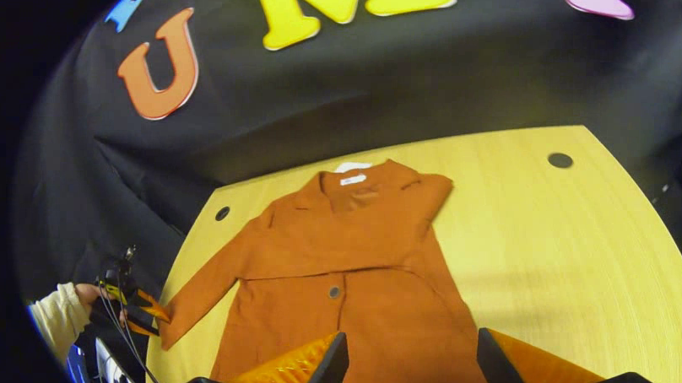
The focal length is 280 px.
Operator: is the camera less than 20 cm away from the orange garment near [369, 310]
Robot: No
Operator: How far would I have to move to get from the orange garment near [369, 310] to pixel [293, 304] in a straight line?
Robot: The estimated distance from pixel [293, 304] to the orange garment near [369, 310] is 13.3 cm.
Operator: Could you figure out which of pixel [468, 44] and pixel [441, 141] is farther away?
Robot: From the camera's viewpoint, the farther of pixel [468, 44] and pixel [441, 141] is pixel [441, 141].
